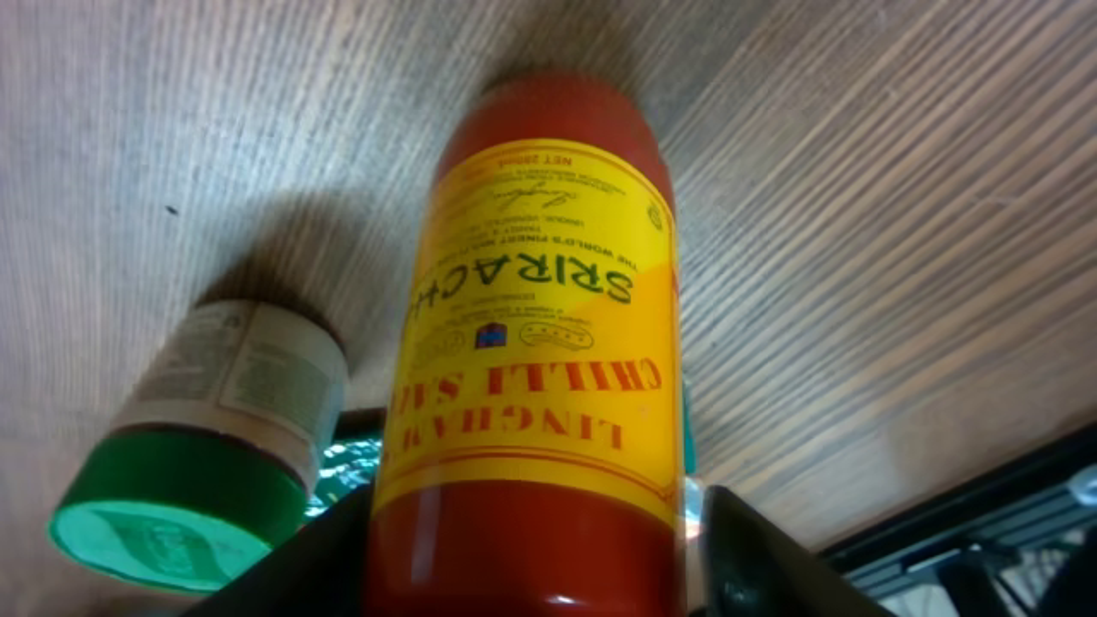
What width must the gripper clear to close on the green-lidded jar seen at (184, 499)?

around 6.3 cm

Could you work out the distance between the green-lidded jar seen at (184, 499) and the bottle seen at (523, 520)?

around 12.8 cm

